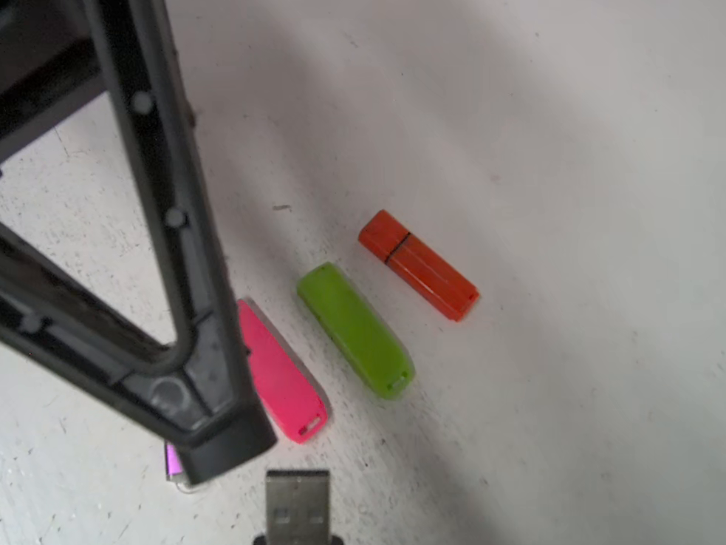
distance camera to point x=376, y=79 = 27 cm
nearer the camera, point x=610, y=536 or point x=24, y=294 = point x=24, y=294
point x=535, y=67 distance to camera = 30 cm
